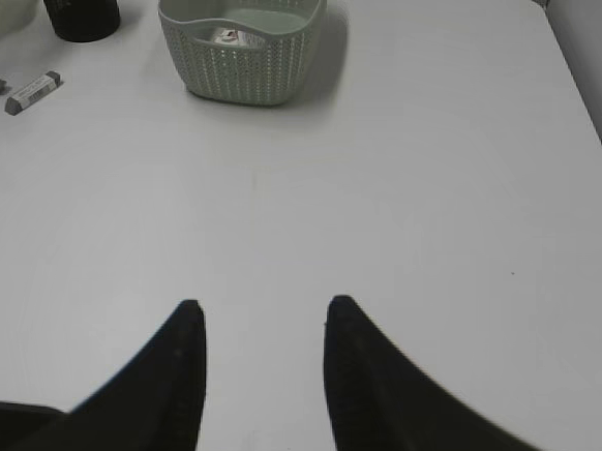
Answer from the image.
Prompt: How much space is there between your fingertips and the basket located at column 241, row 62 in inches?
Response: I'd put it at 15.1 inches.

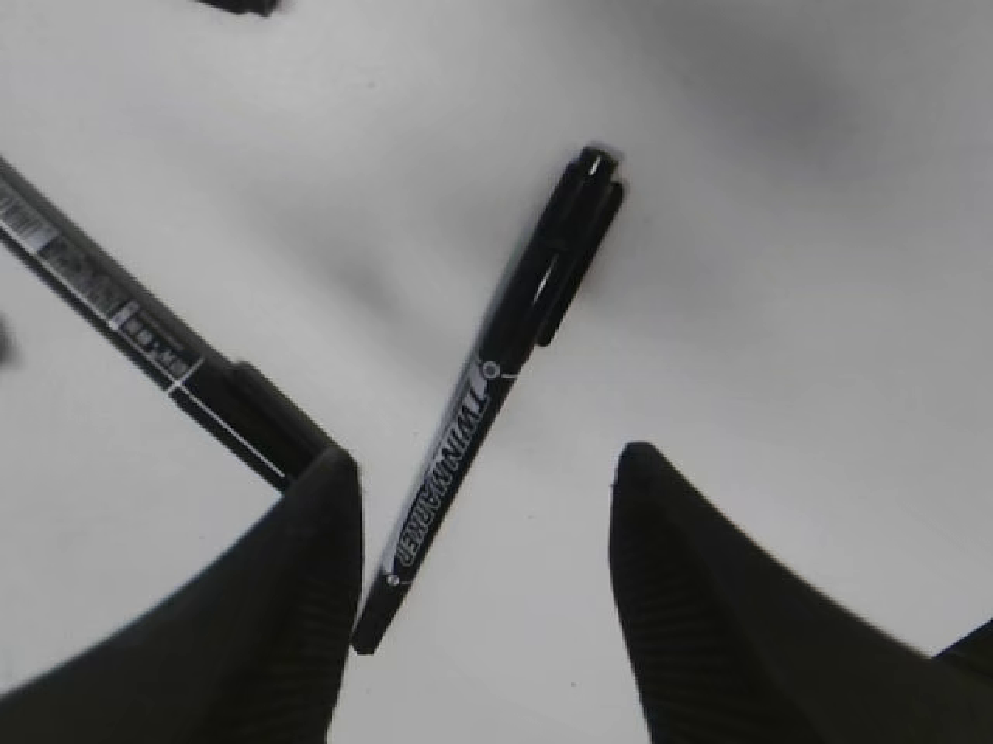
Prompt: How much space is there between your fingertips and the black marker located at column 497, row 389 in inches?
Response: I'd put it at 1.8 inches.

